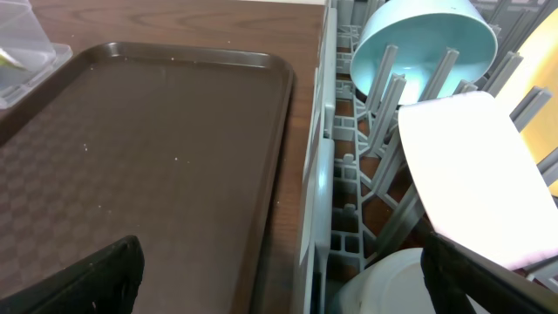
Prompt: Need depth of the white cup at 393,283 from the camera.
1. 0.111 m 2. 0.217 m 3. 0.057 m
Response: 1

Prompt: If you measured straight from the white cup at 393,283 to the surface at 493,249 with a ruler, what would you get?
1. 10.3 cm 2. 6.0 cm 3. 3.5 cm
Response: 2

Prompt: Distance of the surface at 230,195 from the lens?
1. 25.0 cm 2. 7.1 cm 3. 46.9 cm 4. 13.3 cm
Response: 1

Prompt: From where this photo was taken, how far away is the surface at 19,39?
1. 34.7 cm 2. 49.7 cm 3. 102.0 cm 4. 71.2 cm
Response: 1

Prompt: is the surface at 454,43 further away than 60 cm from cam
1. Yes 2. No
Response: 2

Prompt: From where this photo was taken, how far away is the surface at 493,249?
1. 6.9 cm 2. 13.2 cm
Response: 2

